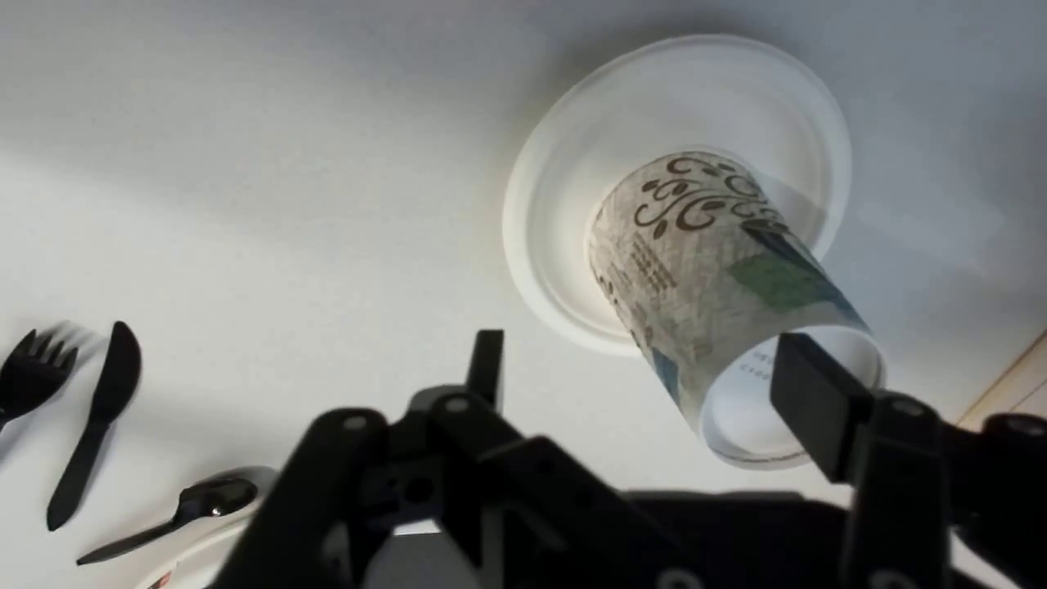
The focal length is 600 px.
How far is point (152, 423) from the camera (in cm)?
30.8
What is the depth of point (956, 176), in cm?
28.1
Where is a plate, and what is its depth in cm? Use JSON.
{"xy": [703, 106], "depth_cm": 24.3}
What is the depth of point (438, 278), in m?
0.28
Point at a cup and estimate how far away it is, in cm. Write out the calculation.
Location: (720, 286)
Edges: (651, 367), (807, 248)
Apparent size = √((807 - 651)² + (367 - 248)²) = 196 px
Actual size ≈ 6.6 cm
Distance from the camera = focal length × actual size / apparent size = 600 × 6.6 / 196 = 20.2 cm
